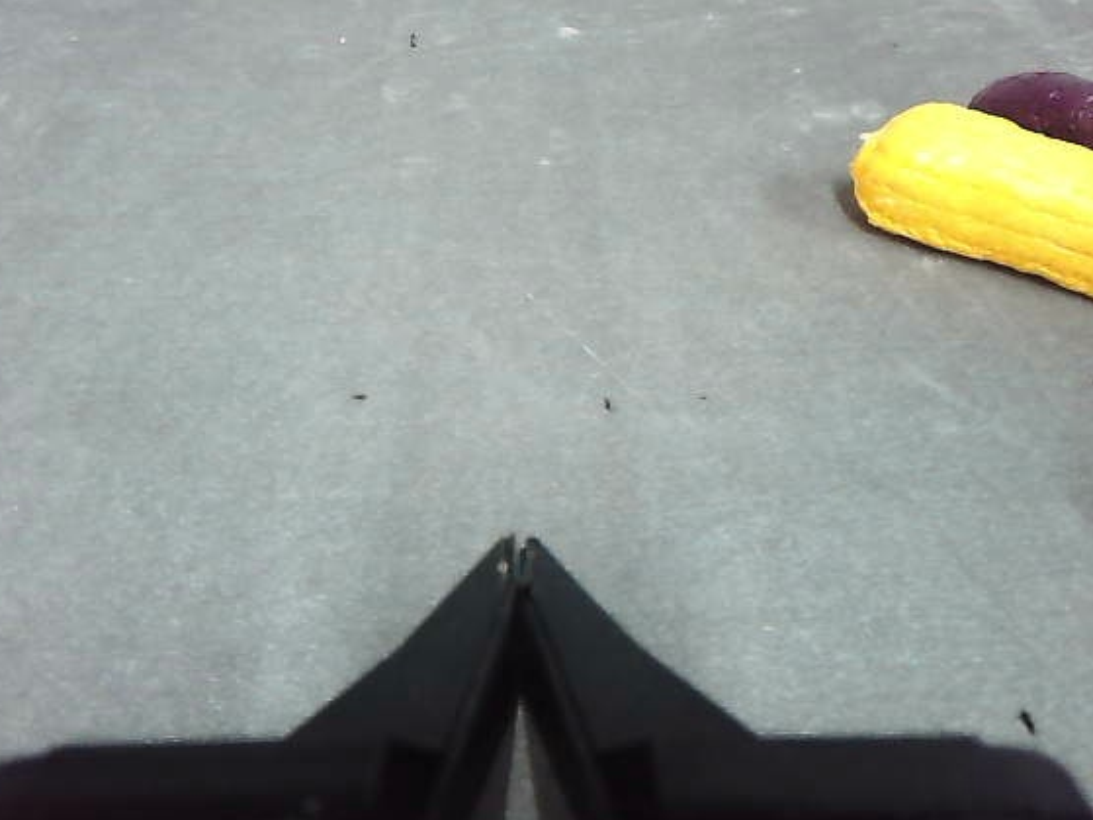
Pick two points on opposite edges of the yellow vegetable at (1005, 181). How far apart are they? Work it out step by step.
Actual span ≈ 4.2 cm
Opposite edges: (981, 259), (1022, 130)
Apparent span = √((1022 - 981)² + (259 - 130)²) = 135 px
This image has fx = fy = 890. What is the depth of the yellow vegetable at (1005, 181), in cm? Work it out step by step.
Distance from the camera = focal length · actual span / apparent span = 890 · 4.2 / 135 = 27.7 cm
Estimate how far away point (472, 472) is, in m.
0.237
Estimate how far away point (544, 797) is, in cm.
10.4
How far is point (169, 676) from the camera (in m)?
0.194
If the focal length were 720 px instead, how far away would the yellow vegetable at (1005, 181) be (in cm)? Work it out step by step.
Distance from the camera = focal length · actual span / apparent span = 720 · 4.2 / 135 = 22.4 cm
